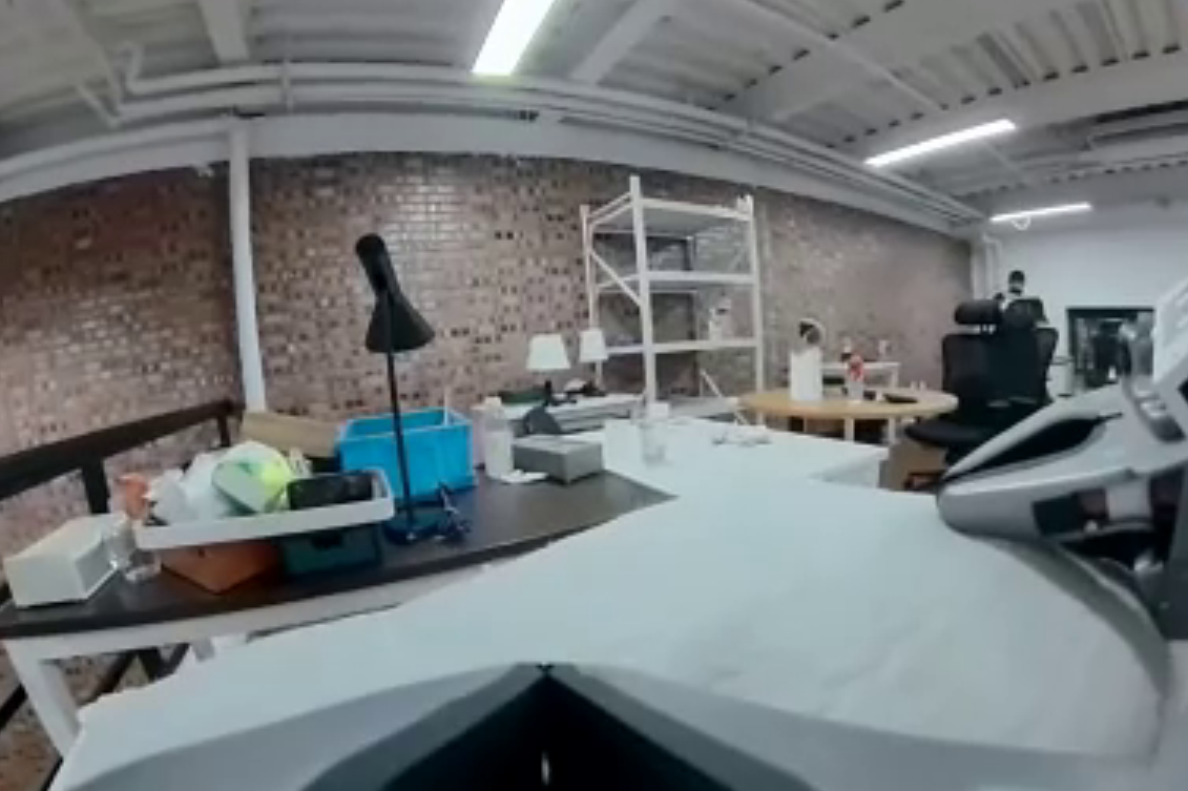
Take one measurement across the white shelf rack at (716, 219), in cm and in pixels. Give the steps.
Actual size ≈ 108.6 cm
Edges: (589, 290), (756, 279)
Apparent size = √((756 - 589)² + (290 - 279)²) = 167 px
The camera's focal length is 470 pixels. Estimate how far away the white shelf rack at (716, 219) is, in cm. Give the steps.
Distance from the camera = focal length · actual size / apparent size = 470 · 108.6 / 167 = 305.6 cm
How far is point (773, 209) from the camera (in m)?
3.656
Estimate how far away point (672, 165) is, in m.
3.233
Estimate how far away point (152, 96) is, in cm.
181.7
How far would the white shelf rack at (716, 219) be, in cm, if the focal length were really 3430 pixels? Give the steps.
Distance from the camera = focal length · actual size / apparent size = 3430 · 108.6 / 167 = 2230.5 cm
